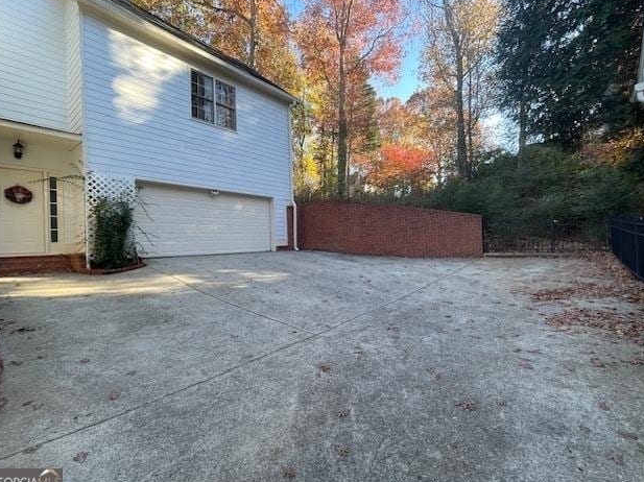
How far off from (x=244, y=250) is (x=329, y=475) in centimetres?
878

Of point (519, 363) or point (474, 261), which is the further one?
point (474, 261)

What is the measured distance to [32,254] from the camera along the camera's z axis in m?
6.92

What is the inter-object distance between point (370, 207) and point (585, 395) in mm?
9192

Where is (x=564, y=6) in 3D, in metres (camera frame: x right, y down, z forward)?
(7.30, -7.06, 9.84)

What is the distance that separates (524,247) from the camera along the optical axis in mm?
11344

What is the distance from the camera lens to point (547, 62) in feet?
33.0

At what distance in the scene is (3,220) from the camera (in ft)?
21.8

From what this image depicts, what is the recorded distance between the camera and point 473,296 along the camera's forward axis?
221 inches

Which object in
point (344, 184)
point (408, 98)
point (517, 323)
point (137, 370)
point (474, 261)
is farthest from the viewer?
point (408, 98)

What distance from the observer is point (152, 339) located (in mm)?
3426

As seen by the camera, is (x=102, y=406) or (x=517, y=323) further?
(x=517, y=323)

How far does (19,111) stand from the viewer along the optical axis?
22.0 feet

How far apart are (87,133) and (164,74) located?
255 cm

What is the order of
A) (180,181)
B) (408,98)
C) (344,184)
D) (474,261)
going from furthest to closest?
(408,98) → (344,184) → (474,261) → (180,181)

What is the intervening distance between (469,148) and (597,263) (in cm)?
1021

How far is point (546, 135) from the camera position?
10.8m

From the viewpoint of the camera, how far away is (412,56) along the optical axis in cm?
1776

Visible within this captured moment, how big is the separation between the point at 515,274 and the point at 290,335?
6431 millimetres

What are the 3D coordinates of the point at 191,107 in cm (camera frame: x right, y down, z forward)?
(-349, -356, 870)

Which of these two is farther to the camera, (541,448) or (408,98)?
(408,98)

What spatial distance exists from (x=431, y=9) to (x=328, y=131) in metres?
9.13

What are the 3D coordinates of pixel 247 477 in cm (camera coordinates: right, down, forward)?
(-38, 122, 167)
